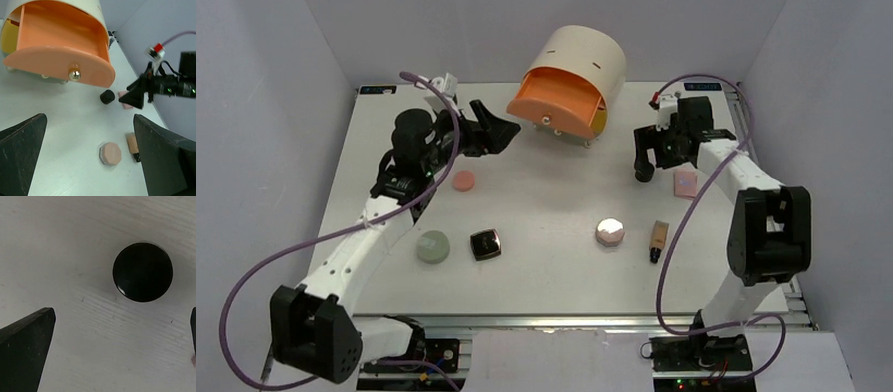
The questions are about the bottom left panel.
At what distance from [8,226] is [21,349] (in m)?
0.154

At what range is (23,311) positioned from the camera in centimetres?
25.2

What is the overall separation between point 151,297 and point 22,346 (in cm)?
10.6

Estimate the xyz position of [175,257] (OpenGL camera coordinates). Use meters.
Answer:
(0.065, 0.031, -0.209)

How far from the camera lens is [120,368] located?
24.4cm

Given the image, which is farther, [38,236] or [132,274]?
[38,236]

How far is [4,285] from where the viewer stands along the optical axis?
9.82 inches

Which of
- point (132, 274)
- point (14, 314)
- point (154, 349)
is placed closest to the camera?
point (132, 274)

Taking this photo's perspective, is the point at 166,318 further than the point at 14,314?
No

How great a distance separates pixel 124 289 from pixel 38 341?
0.270 ft

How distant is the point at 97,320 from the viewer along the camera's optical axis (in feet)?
0.779

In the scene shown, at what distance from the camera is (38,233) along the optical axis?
23.1 cm

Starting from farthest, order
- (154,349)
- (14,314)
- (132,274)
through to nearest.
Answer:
(14,314), (154,349), (132,274)

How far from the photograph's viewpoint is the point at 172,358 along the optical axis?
0.755ft

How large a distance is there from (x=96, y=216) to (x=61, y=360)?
5.47 inches

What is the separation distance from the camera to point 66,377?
258mm

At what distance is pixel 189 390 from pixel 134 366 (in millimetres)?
56

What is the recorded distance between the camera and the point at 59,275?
23.5 centimetres

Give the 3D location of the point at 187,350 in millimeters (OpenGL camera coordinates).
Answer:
(81, -52, -225)

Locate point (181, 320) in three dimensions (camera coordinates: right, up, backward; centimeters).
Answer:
(7.4, -2.4, -22.0)

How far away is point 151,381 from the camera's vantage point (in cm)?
24.0

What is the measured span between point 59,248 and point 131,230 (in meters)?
0.065
